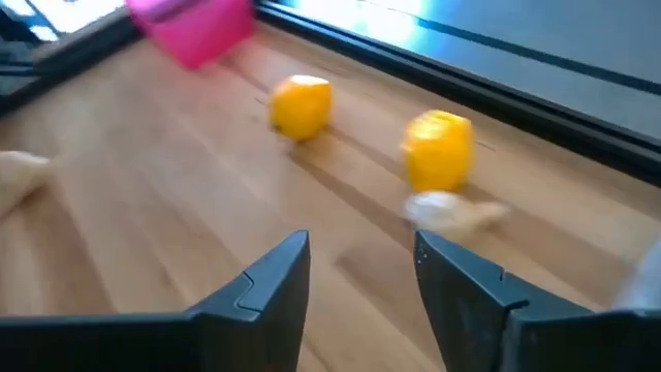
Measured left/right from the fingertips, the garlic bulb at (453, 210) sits 5.9 cm to the right.
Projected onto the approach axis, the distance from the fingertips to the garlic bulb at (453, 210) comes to 8.9 cm.
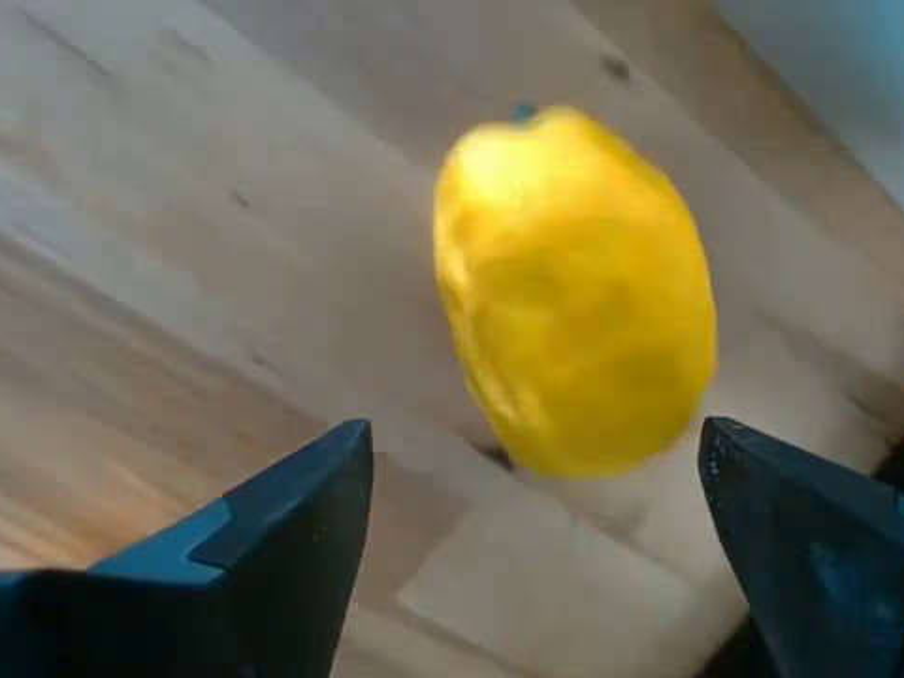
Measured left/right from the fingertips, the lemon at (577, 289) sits 0.2 cm to the right.
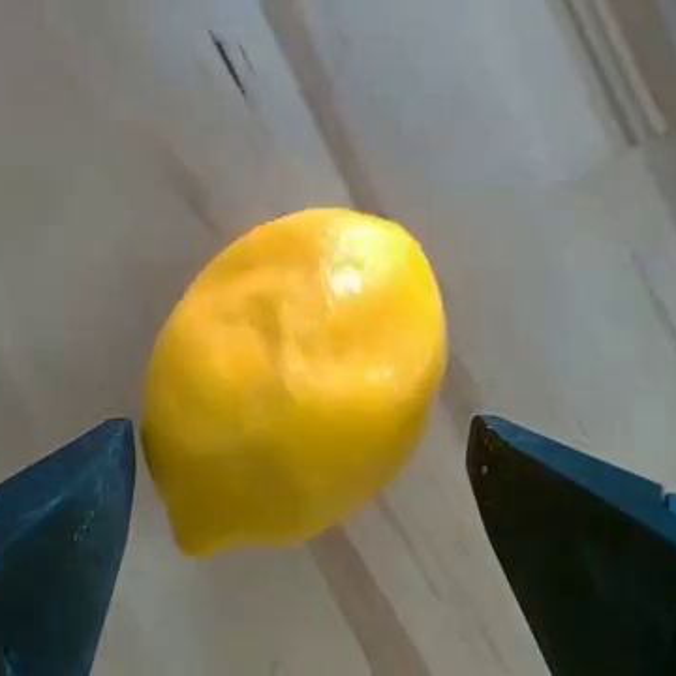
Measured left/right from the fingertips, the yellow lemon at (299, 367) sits 0.4 cm to the left.
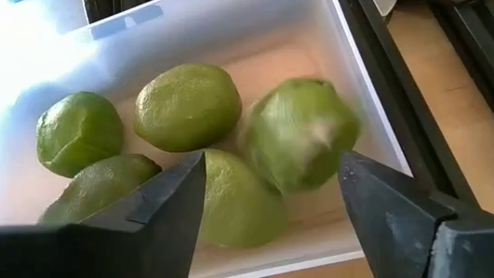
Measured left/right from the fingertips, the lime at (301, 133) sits 1.1 cm to the right.
